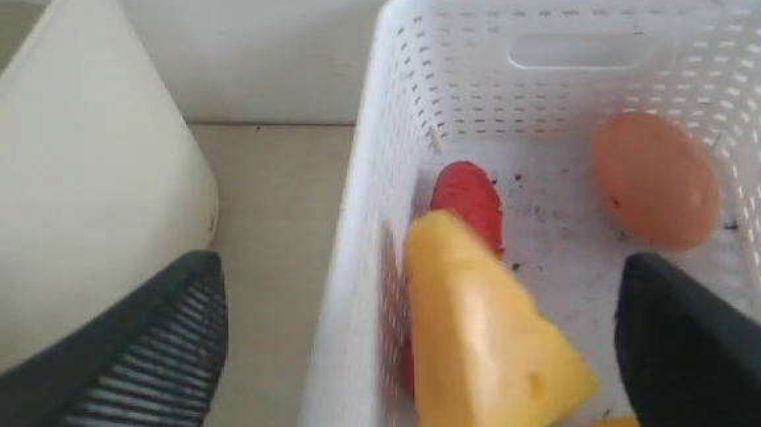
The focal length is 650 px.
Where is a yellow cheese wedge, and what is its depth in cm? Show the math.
Position in the image: (488, 341)
Edge pixels: (414, 382), (525, 289)
Size in pixels = √((525 - 414)² + (382 - 289)²) = 145 px
Physical size ≈ 4.3 cm
Distance from the camera = focal length × physical size / size in pixels = 650 × 4.3 / 145 = 19.3 cm
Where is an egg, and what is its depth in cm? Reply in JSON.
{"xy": [654, 179], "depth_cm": 23.9}
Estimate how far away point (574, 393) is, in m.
0.189
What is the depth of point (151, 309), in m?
0.092
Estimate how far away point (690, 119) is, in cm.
26.7
